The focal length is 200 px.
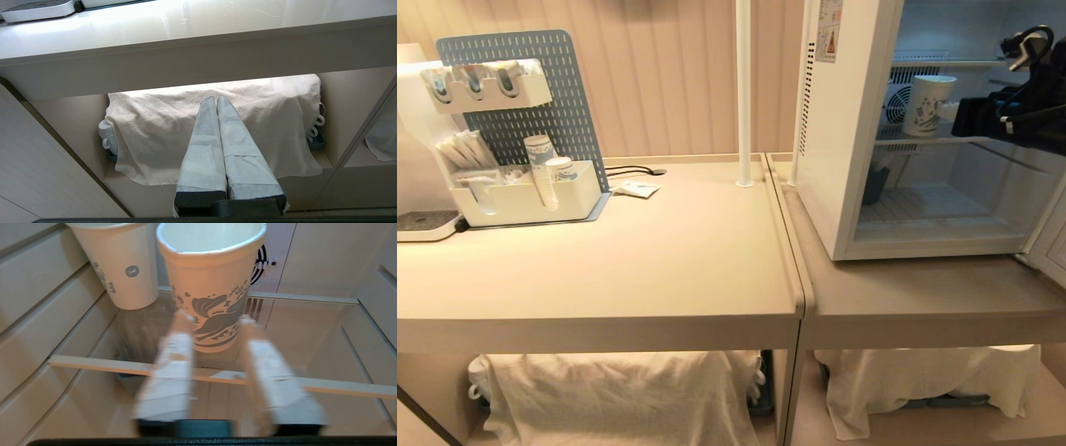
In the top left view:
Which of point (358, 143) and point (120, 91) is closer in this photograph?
point (120, 91)

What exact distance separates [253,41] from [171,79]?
17.2cm

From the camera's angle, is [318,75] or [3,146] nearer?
[3,146]

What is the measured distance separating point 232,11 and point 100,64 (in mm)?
283

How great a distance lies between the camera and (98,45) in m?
0.366

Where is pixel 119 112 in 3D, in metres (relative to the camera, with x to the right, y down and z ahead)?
(-0.280, -0.007, 0.706)

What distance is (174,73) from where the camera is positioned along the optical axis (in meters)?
0.400

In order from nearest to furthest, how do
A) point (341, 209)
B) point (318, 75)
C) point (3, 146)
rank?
point (3, 146) < point (318, 75) < point (341, 209)

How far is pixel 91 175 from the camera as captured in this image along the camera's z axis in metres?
0.670

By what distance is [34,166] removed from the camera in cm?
61.0

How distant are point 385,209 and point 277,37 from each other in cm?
105.6

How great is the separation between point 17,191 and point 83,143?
0.369m

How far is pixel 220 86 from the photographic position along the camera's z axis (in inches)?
27.27

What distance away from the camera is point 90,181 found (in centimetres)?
68.6

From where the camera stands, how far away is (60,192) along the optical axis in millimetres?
737

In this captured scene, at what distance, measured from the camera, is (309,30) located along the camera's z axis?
0.338 metres

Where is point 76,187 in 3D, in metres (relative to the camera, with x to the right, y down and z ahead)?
(-0.436, 0.257, 0.709)

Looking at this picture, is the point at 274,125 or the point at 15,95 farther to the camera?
the point at 274,125

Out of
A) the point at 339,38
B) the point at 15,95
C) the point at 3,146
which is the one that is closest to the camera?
the point at 339,38

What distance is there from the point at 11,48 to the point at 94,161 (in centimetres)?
40.5

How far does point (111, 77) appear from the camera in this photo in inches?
15.89

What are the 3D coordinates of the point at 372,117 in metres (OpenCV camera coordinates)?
(0.434, 0.007, 0.503)

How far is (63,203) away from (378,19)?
109.4 centimetres
